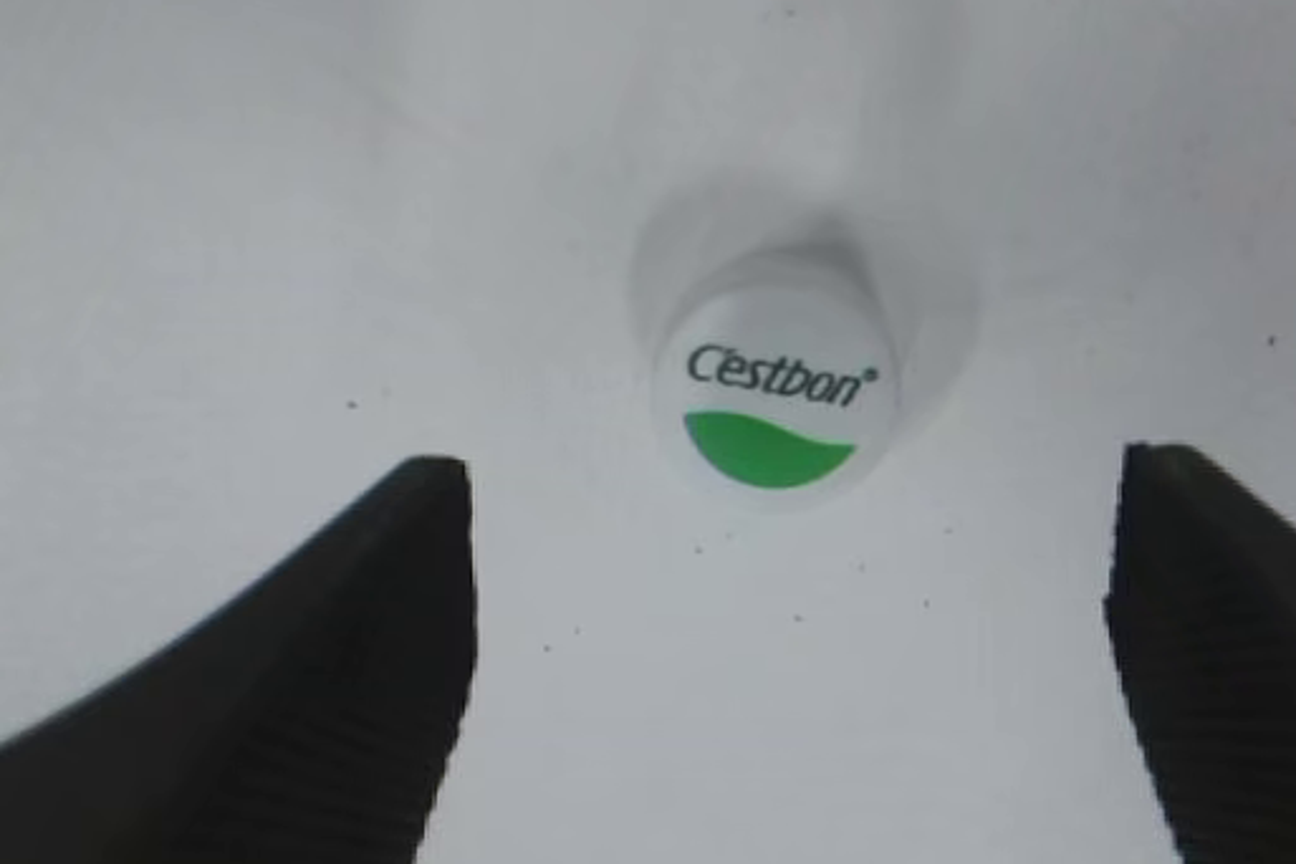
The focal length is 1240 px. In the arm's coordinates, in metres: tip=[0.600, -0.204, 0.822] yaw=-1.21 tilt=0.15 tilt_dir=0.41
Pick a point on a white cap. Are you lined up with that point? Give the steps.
White cap: at (776, 370)
Where the gripper would land: (799, 430)
Error right in the picture ~ -0.003 m
Error up in the picture ~ 0.007 m
Picture right, in the arm's axes = (cos(yaw), sin(yaw)) = (cos(-1.21), sin(-1.21)) = (0.353, -0.936)
Picture up, in the arm's axes = (-sin(yaw), cos(yaw)) = (0.936, 0.353)
Move = error right * picture right + error up * picture up = -0.003 * (0.353, -0.936) + 0.007 * (0.936, 0.353) = (0.005, 0.005) m
Target = tip + move = (0.600, -0.204) + (0.005, 0.005) = (0.605, -0.199) m
Distance to move = sqrt(0.005**2 + 0.005**2) = 0.007 m
Lined up (within 0.02 m)? 0.007 < 0.02, so yes
